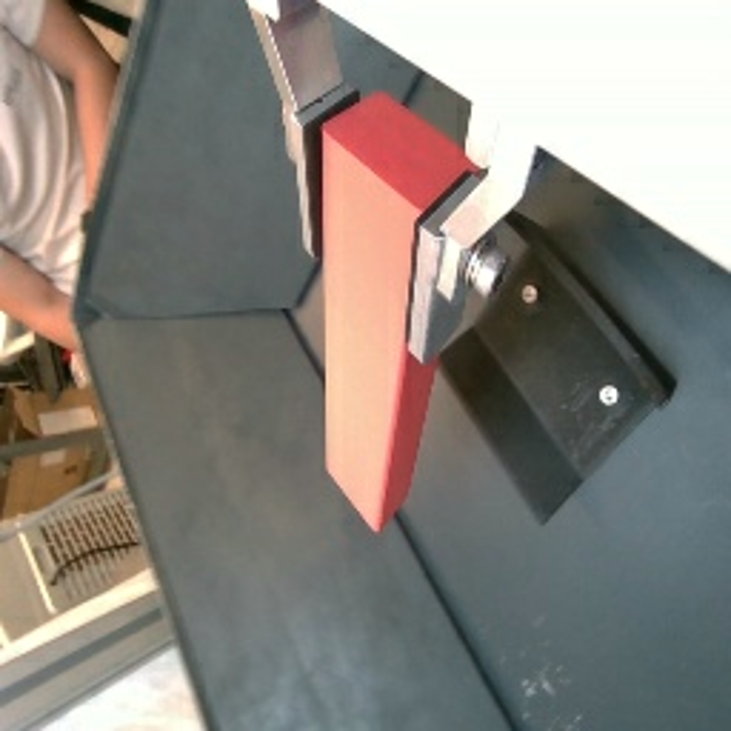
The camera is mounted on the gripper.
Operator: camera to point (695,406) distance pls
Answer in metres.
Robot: 0.28 metres.
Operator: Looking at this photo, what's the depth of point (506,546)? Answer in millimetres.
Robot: 360 millimetres.
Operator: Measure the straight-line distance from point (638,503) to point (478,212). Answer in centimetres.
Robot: 28 centimetres.
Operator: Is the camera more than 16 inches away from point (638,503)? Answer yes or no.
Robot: No.
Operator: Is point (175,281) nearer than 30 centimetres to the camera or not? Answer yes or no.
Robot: No.
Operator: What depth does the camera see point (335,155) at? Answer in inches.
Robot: 5 inches.
